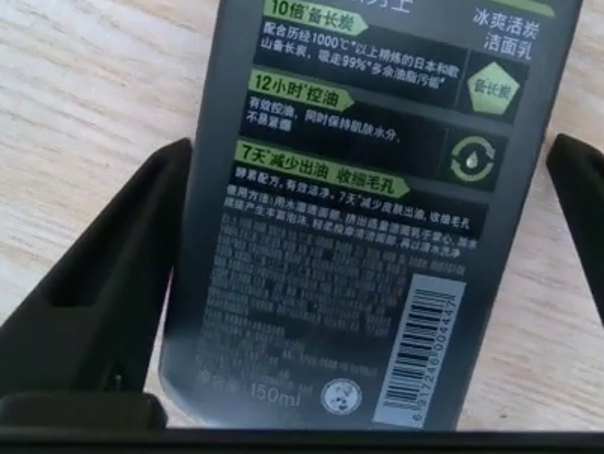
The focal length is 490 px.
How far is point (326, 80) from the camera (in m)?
0.086
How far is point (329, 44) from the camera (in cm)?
8.5
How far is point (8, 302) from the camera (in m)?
0.143
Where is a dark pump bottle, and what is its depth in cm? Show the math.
Position in the image: (395, 24)
Edge pixels: (197, 141), (523, 199)
Size in pixels = √((523 - 197)² + (199 - 141)²) = 331 px
Real size ≈ 6.1 cm
Distance from the camera = focal length · real size / size in pixels = 490 · 6.1 / 331 = 9.0 cm
